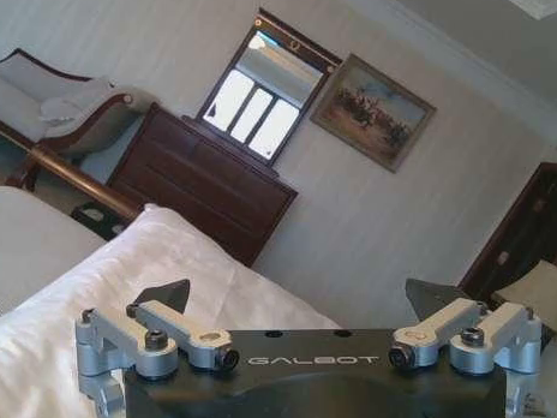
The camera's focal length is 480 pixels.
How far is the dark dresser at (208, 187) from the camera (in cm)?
321.9
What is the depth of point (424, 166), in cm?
369.6
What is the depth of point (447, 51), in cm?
362.1
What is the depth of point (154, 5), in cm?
352.5
